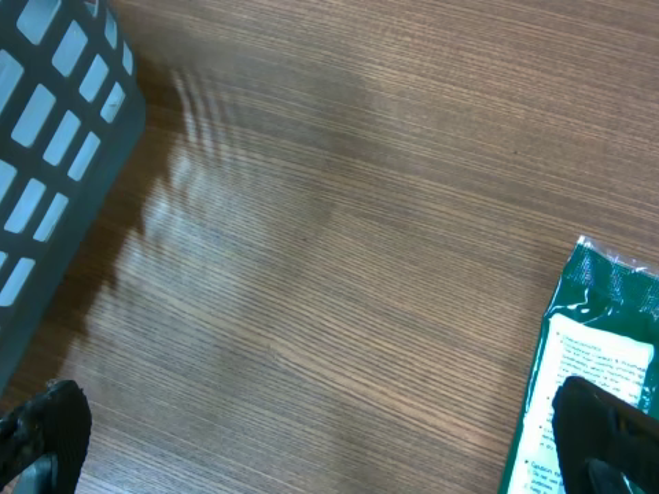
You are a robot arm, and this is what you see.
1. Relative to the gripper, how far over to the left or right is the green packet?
Right by 6.8 inches.
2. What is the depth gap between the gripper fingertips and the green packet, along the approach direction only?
4.8 inches.
